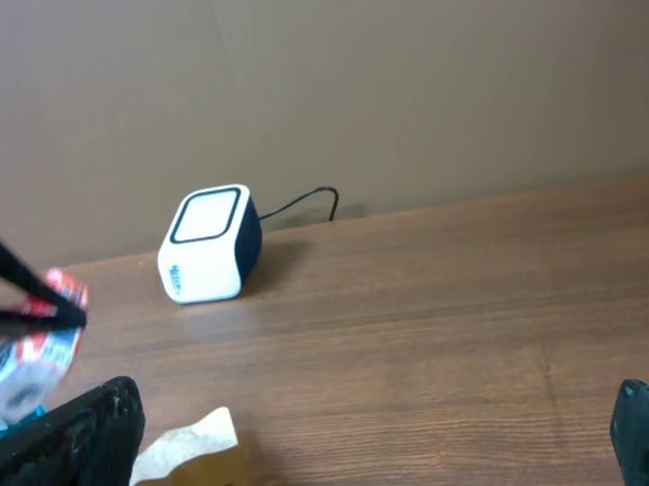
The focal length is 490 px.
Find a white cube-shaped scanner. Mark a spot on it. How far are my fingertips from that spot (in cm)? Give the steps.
Where the fingertips would meet: pixel (376, 402), depth ≈ 9.5 cm
White cube-shaped scanner: pixel (210, 249), depth ≈ 50.3 cm
Forward = object depth - fingertip depth = 50.3 - 9.5 = 40.8 cm
Right of the fingertips ≈ -17.3 cm
Down from the fingertips ≈ -0.8 cm
Total distance = sqrt(forward^2 + right^2 + down^2) = sqrt(40.8^2 + (-17.3)^2 + (-0.8)^2) = 44.3 cm
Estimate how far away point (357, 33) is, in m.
0.554
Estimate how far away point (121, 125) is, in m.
0.620
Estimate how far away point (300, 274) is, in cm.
53.8
